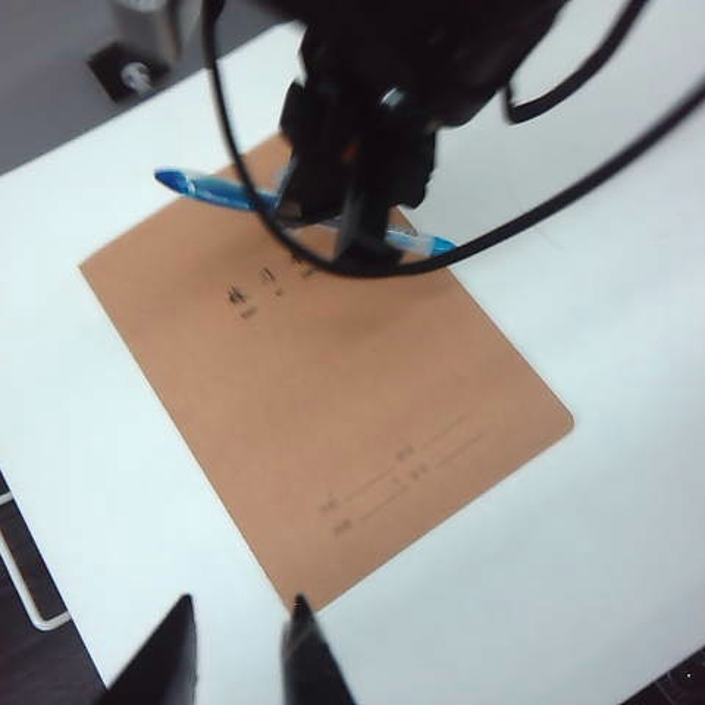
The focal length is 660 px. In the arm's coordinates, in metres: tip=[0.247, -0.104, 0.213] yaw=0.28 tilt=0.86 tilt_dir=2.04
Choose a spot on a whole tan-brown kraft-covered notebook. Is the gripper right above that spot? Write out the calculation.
Whole tan-brown kraft-covered notebook: at (323, 389)
Spot straight below the gripper: (395, 597)
Error right in the picture ≈ -0.037 m
Error up in the picture ≈ 0.109 m
Picture right, in the arm's axes = (cos(yaw), sin(yaw)) = (cos(0.28), sin(0.28)) = (0.961, 0.276)
Picture up, in the arm's axes = (-sin(yaw), cos(yaw)) = (-0.276, 0.961)
Move = error right × picture right + error up × picture up = -0.037 × (0.961, 0.276) + 0.109 × (-0.276, 0.961) = (-0.066, 0.095) m
Target = tip + move = (0.247, -0.104) + (-0.066, 0.095) = (0.181, -0.009) m
Distance to move = √((-0.066)² + 0.095²) = 0.116 m
Lined up (within 0.02 m)? 0.116 ≥ 0.02, so no
